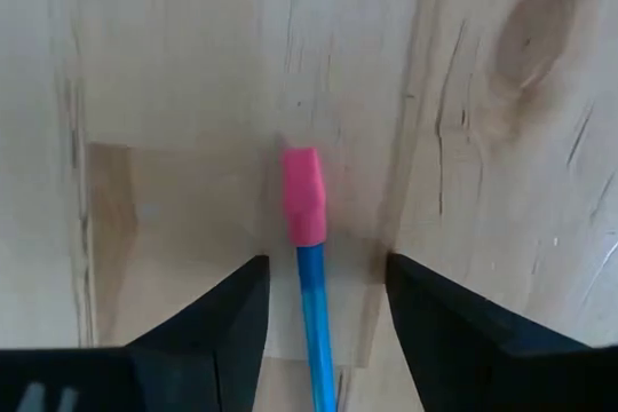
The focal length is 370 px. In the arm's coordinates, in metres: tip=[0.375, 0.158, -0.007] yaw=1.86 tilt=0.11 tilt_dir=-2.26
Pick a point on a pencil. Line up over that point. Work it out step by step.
Pencil: pixel (310, 275)
Where the gripper would land: (334, 270)
Offset right in the image ≈ -0.007 m
Offset up in the image ≈ 0.001 m
Image right, in the arm's axes = (cos(yaw), sin(yaw)) = (cos(1.86), sin(1.86)) = (-0.285, 0.958)
Image up, in the arm's axes = (-sin(yaw), cos(yaw)) = (-0.958, -0.285)
Move = offset right * image right + offset up * image up = -0.007 * (-0.285, 0.958) + 0.001 * (-0.958, -0.285) = (0.001, -0.007) m
Goal = tip + move = (0.375, 0.158) + (0.001, -0.007) = (0.376, 0.151) m
Length of the move = sqrt(0.001^2 + (-0.007)^2) = 0.007 m
Lined up to begin with (within 0.02 m)? 0.007 < 0.02, so yes
